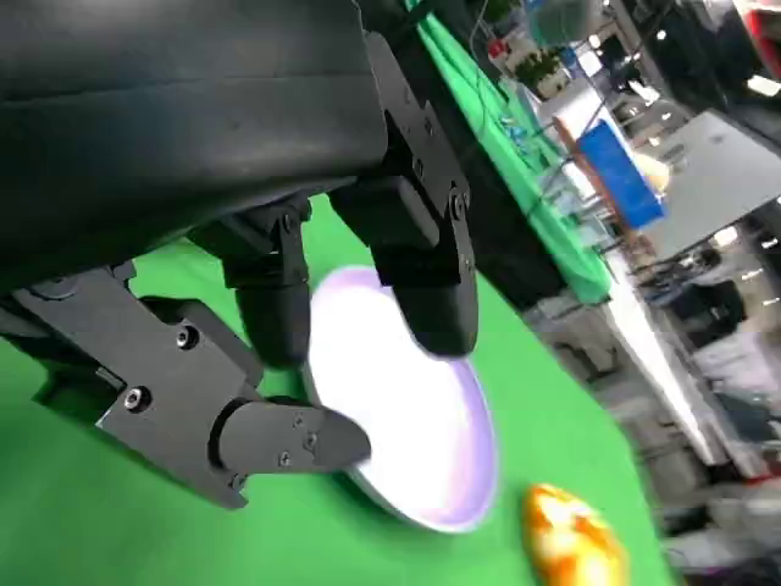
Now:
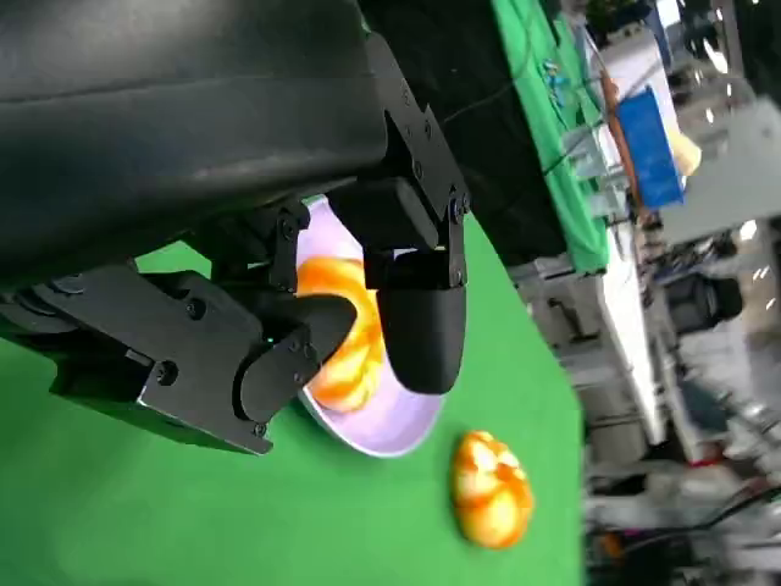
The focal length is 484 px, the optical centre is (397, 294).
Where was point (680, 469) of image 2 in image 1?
[739, 490]
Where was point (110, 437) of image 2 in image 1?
[159, 566]
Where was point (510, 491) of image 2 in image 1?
[592, 543]
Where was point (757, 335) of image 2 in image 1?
[765, 336]
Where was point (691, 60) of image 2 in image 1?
[624, 97]
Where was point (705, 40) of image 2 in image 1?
[631, 80]
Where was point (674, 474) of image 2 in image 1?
[736, 496]
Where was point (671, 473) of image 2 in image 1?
[733, 496]
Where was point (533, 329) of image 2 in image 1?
[558, 366]
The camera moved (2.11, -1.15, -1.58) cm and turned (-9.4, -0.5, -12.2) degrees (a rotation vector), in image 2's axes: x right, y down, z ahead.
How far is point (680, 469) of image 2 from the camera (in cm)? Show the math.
Same point in image 1: (739, 490)
Lens distortion: small
Without the rotation = (739, 490) rotated by (9.4, 0.5, 12.2) degrees = (686, 467)
Parallax in x = 686 - 680 = 6 px, too small to triangulate
Depth by eye ≈ 212.7 cm
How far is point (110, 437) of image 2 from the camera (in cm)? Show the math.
Same point in image 1: (159, 566)
Lens distortion: small
Without the rotation = (159, 566) rotated by (9.4, 0.5, 12.2) degrees = (139, 419)
Parallax in x = 139 - 110 = 29 px
Pixels from centre = 139 - 397 = -258 px
Depth = (focal length × move right - pixels from centre × move ahead) / parallax = (484 × 2.11 - (-258) × (-1.58)) / 29 = (1021.24 - 407.64) / 29 = 613.6 / 29 = 21.2 cm
